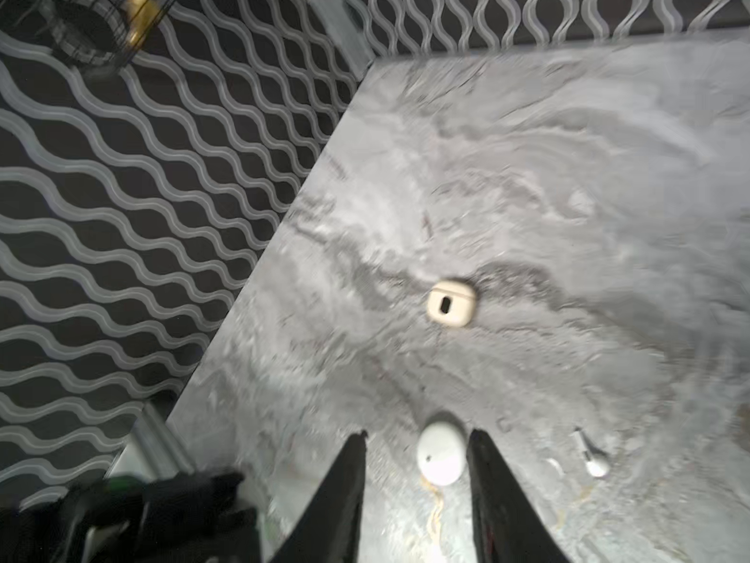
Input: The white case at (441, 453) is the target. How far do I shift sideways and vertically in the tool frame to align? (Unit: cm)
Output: right 2.6 centimetres, down 19.2 centimetres
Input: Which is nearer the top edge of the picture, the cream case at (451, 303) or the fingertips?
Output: the cream case at (451, 303)
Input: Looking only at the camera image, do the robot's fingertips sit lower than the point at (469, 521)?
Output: no
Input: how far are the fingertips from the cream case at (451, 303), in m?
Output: approx. 0.260 metres
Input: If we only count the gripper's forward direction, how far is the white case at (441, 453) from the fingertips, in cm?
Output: approx. 13.2 centimetres
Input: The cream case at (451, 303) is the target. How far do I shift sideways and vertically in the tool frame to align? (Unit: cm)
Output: right 4.1 centimetres, down 10.4 centimetres
